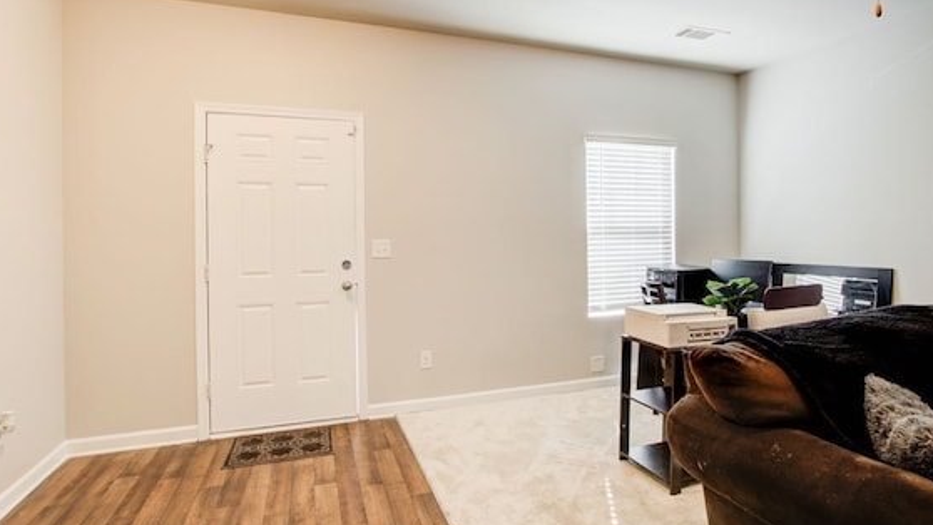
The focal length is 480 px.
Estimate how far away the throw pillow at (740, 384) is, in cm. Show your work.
Edges: (687, 352), (803, 423)
Actual size ≈ 31.8 cm
Apparent size = sqrt((803 - 687)^2 + (423 - 352)^2) = 136 px
Distance from the camera = focal length * actual size / apparent size = 480 * 31.8 / 136 = 112.2 cm
